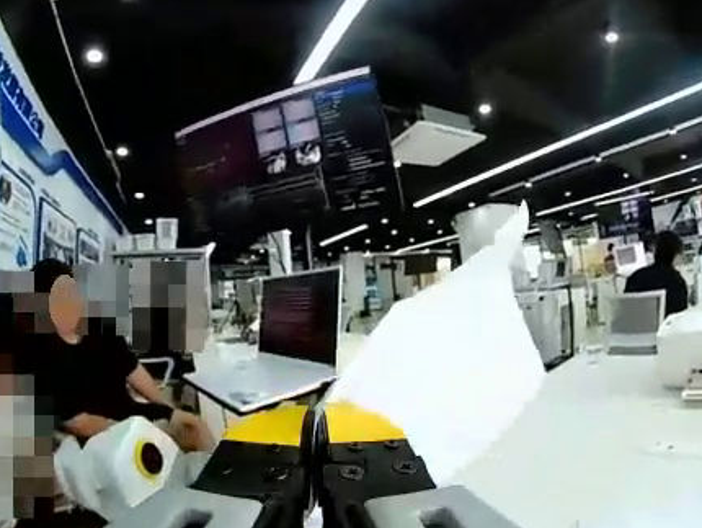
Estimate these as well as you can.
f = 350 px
For this image, is the open laptop at column 299, row 319 less than 6 ft away from the camera?
Yes.
Compute the depth difference, pixel column 523, row 67 minus pixel column 252, row 5. Use feet. Reply in plain English.
The gap is 2.6 ft.
What's the range from the camera to pixel column 74, row 257? Use feet. Reply in plain English.
It's about 7.9 ft away.
Determine whether pixel column 502, row 36 is located at a distance greater than 3 ft from the camera.
Yes.
Checking: how far is the open laptop at column 299, row 319 from pixel column 74, row 257? Use feet. Reply in plain English.
Looks like 9.4 ft.
What distance separates pixel column 312, row 337 from pixel column 252, row 5? Use feet. Reply in plain English.
Around 7.1 ft, point to point.
What's the distance to pixel column 324, row 170 from the camera position? Use feet. Reply in plain English.
Depth: 2.6 ft.
